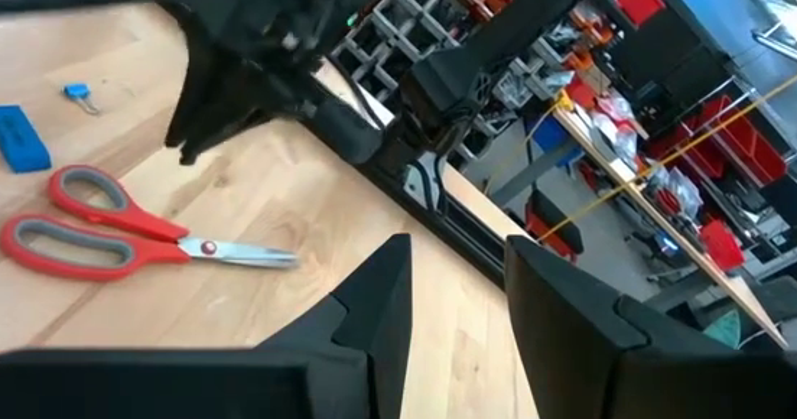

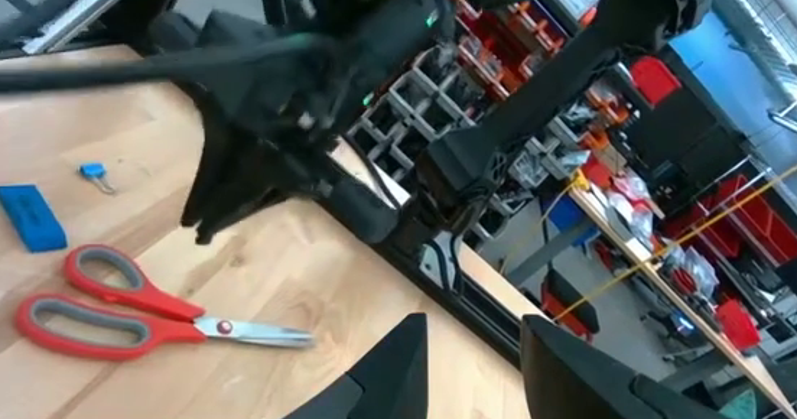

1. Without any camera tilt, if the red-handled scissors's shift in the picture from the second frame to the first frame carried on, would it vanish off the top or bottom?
top
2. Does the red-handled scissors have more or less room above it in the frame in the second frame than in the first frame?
more
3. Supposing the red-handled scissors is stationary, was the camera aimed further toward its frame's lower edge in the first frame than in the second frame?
yes
